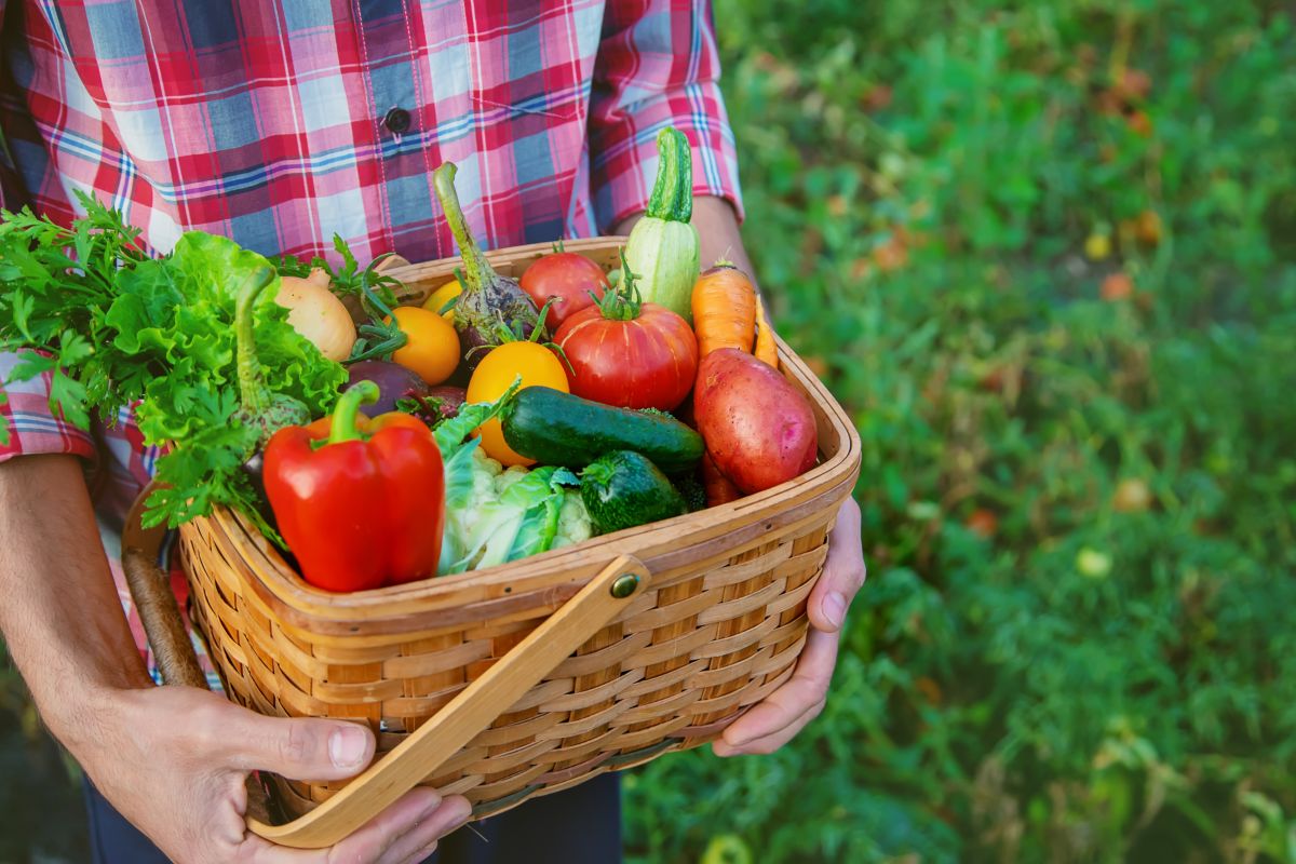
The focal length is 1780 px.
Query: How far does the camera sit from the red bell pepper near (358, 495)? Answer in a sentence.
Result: It's 918 millimetres away.
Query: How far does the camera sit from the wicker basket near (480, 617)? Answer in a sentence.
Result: It's 924 millimetres away.
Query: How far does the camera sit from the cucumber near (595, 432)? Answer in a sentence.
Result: It's 1023 millimetres away.
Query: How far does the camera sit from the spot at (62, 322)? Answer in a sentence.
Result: It's 995 millimetres away.
